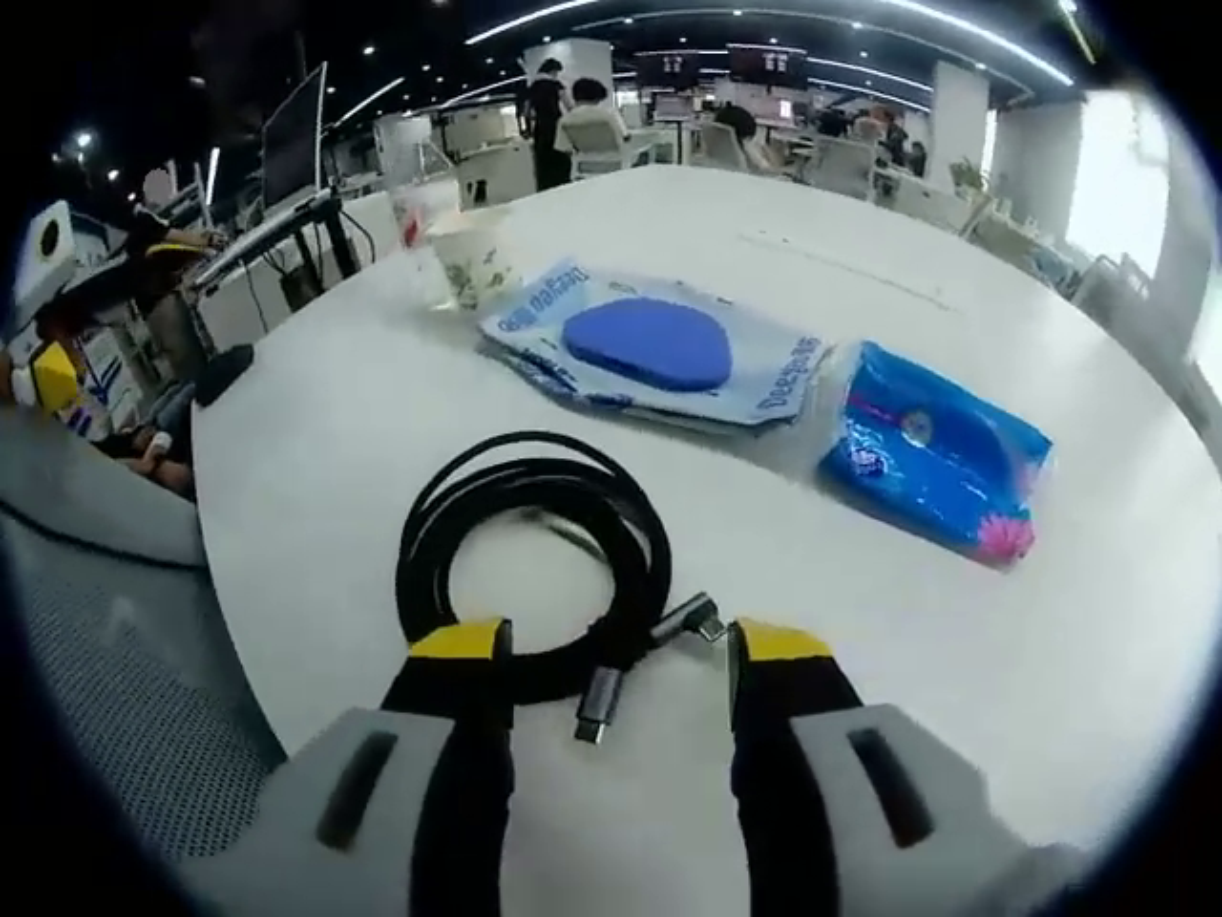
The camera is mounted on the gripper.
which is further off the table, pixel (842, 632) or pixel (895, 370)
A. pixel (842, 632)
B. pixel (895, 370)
B. pixel (895, 370)
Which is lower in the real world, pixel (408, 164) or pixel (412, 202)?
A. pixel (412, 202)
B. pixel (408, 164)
A. pixel (412, 202)
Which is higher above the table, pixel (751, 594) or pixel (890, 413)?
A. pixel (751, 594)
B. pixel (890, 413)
B. pixel (890, 413)
